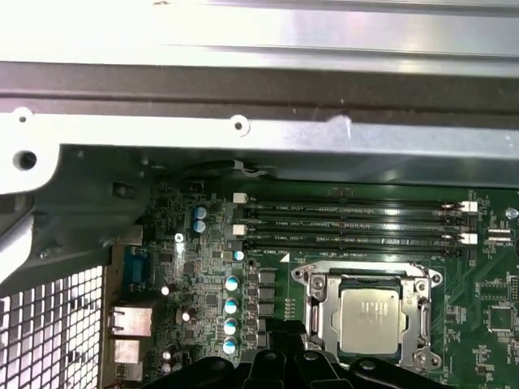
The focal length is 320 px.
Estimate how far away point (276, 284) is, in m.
0.22
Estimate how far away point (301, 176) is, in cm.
20.7
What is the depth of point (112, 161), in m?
0.13
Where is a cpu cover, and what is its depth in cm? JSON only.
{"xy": [422, 312], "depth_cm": 21.1}
